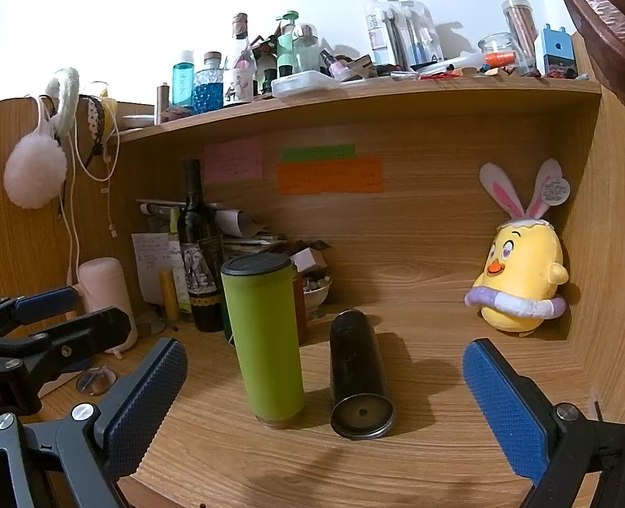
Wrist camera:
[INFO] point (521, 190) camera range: 48.6 centimetres.
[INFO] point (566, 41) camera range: 26.9 centimetres.
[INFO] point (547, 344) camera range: 38.8 centimetres.
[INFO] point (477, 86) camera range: 29.4 centimetres.
